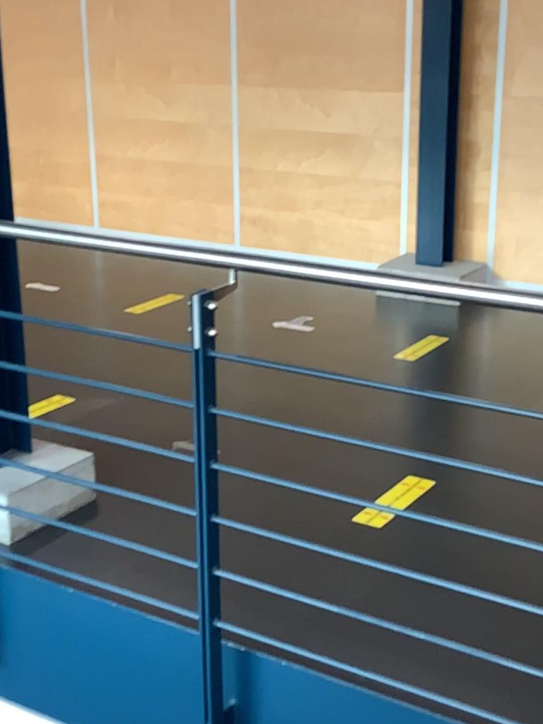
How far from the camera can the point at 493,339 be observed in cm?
473

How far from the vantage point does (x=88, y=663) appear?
314cm

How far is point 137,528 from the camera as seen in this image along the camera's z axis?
3.40 metres

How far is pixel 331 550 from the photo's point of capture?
3.22 metres

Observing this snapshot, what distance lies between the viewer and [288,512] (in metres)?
3.47

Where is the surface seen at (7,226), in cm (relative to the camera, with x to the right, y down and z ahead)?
(-69, -35, 296)

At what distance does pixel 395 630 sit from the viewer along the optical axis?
2822 millimetres

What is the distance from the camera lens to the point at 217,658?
291 cm

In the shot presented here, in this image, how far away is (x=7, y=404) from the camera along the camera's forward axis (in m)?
3.28

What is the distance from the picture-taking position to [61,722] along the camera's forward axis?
326 centimetres
